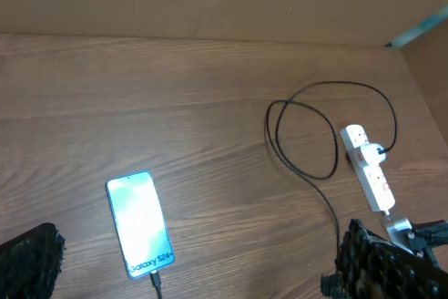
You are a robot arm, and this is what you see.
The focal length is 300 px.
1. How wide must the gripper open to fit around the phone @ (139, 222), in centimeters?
8cm.
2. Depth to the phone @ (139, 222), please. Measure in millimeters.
480mm.
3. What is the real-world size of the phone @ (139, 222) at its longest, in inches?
6in.
